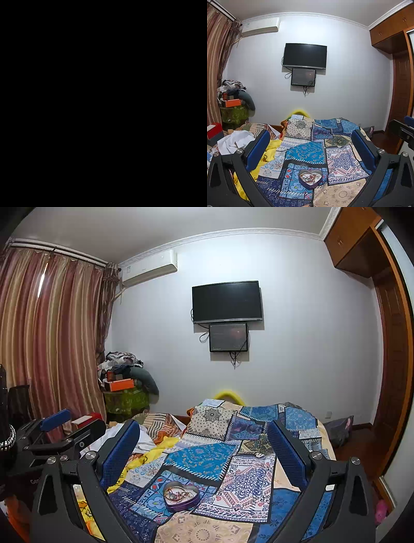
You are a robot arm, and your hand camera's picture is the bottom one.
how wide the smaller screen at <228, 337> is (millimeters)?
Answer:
I'd say 388 mm.
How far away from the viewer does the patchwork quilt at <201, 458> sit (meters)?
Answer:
Around 0.542 m.
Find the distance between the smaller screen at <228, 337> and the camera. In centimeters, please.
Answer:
It's about 156.6 cm away.
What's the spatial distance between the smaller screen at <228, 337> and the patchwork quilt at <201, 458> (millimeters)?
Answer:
Around 1271 mm.
